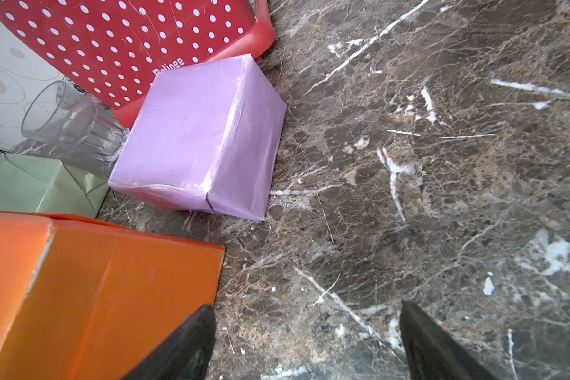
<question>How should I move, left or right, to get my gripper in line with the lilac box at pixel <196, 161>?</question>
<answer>left</answer>
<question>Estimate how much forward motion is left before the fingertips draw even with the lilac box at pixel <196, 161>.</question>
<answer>about 10.6cm</answer>
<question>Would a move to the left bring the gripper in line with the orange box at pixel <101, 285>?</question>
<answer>yes</answer>
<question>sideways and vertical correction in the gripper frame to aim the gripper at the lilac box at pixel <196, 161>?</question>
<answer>left: 9.3cm, up: 2.9cm</answer>
